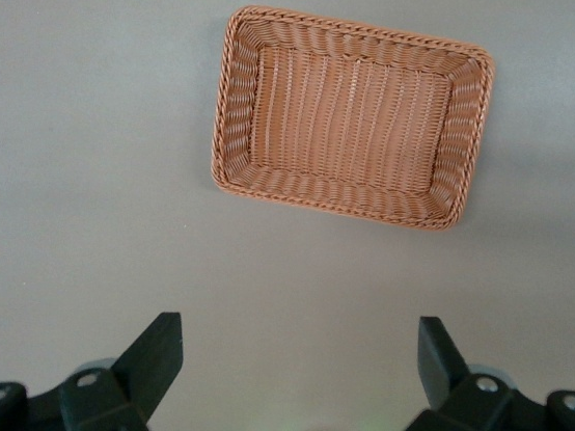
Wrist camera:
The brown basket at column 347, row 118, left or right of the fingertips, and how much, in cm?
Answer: 4.0 right
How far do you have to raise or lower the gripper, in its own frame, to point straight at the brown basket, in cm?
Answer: 12.2 up
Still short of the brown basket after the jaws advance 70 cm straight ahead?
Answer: No.
